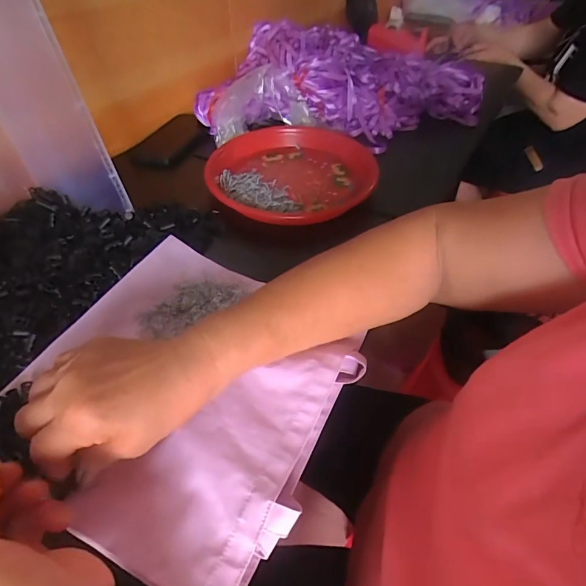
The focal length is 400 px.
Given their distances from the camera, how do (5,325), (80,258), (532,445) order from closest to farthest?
(532,445) < (5,325) < (80,258)

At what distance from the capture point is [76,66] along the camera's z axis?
58.1 cm

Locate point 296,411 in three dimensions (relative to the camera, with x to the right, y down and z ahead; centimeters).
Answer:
(0.2, 9.2, 31.0)

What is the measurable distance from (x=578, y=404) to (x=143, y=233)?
1.392 ft

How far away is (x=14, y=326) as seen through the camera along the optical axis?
1.171ft

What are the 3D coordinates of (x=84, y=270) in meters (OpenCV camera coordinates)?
(-0.211, -0.023, 0.402)

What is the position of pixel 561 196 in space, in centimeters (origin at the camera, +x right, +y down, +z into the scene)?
(16.9, -6.1, 24.7)

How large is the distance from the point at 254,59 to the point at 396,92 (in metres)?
0.28

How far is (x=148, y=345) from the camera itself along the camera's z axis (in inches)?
10.83

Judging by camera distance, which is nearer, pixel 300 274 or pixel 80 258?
pixel 300 274

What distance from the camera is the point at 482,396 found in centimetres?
26.1

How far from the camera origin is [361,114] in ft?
2.31

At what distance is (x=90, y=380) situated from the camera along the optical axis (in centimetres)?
24.2

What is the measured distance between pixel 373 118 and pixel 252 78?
0.22 m

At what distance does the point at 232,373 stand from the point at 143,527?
0.11 meters

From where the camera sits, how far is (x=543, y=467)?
0.20 m

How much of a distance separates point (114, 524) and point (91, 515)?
0.02 meters

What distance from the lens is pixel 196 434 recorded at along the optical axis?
0.965 feet

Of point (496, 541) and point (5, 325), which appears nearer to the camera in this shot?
point (496, 541)

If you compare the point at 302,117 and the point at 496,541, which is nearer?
the point at 496,541

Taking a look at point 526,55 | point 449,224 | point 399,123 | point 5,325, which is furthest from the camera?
point 526,55

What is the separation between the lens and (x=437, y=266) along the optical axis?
32.6 centimetres

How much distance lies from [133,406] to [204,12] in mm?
774
